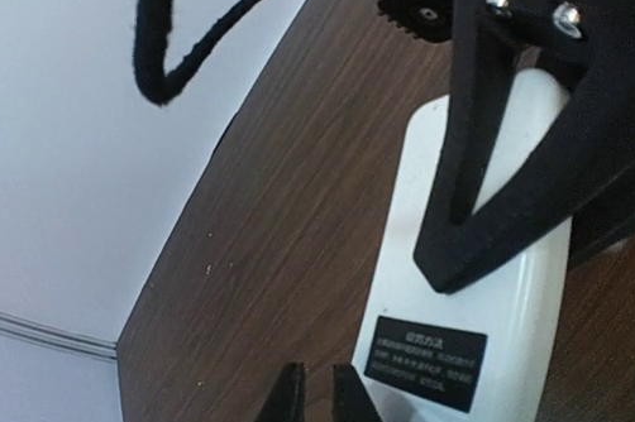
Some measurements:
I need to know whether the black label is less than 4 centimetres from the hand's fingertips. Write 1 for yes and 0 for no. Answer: 1
